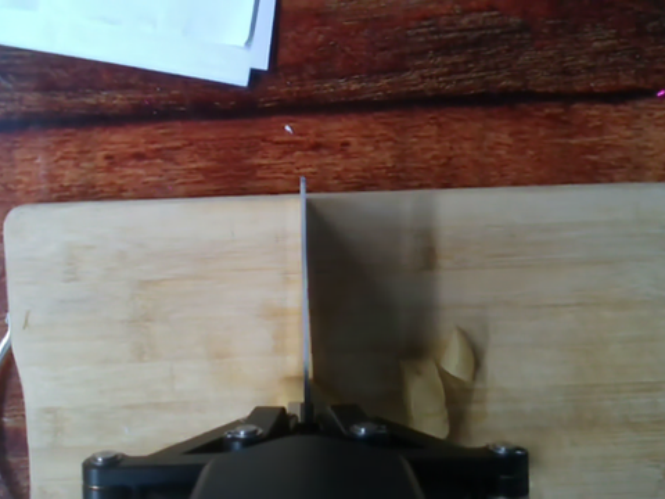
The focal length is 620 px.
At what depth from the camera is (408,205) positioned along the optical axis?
12.02 inches

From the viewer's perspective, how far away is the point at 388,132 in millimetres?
319

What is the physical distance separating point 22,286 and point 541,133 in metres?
0.268

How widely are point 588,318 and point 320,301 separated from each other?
0.432 ft

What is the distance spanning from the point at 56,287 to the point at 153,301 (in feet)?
0.154

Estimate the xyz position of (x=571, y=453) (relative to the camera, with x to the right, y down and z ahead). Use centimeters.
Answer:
(11.9, 10.1, 31.6)

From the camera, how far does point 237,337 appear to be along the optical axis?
12.00 inches

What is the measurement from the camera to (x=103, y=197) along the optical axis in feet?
1.033

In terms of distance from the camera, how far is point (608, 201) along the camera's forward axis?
30.9 cm

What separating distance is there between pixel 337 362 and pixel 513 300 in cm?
9.2

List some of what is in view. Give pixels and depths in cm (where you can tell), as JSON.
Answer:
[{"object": "board", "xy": [148, 305], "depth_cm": 30.2}, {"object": "blade", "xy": [304, 305]}]

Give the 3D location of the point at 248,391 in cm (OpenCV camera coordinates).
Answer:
(-4.1, 7.0, 30.7)

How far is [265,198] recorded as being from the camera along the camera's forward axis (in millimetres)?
303

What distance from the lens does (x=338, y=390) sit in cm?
30.9

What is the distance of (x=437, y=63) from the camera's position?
12.50 inches
